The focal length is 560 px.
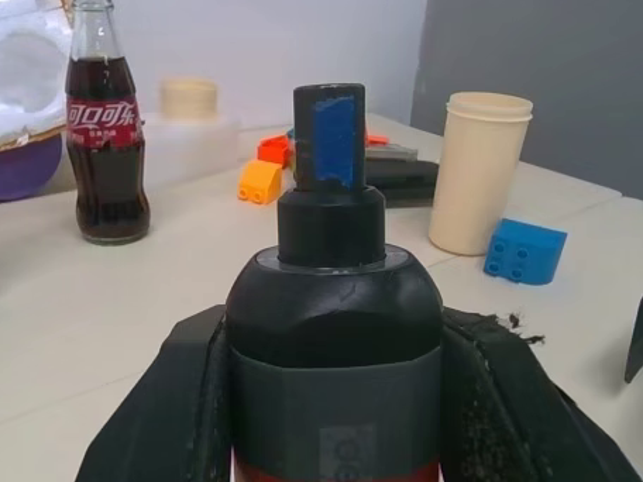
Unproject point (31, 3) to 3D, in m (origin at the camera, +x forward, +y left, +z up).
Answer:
(0.435, 0.230, 0.189)

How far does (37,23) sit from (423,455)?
48.0 cm

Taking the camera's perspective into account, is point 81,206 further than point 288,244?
Yes

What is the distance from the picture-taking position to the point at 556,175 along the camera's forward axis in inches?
26.00

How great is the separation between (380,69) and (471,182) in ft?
1.605

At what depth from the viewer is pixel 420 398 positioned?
7.8cm

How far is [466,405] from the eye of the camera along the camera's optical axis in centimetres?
7.5

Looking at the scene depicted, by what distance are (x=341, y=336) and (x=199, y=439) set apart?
23mm

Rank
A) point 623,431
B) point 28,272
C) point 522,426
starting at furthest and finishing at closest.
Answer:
point 28,272 → point 623,431 → point 522,426

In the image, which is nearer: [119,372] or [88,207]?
[119,372]

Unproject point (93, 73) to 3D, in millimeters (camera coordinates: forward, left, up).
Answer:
(377, 156, 114)

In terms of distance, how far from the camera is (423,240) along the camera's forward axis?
1.524 feet

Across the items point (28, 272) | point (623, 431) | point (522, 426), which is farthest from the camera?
point (28, 272)

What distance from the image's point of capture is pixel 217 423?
70 millimetres

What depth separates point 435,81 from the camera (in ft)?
2.924

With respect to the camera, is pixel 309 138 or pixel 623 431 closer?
pixel 309 138

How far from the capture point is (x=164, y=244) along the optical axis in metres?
0.428

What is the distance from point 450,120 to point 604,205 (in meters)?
0.251

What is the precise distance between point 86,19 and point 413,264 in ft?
1.203

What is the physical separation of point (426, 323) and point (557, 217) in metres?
0.496

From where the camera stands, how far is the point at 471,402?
73 mm

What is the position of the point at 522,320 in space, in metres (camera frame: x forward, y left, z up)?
(0.360, -0.127, -0.051)

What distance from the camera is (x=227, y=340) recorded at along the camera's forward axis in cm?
8.2
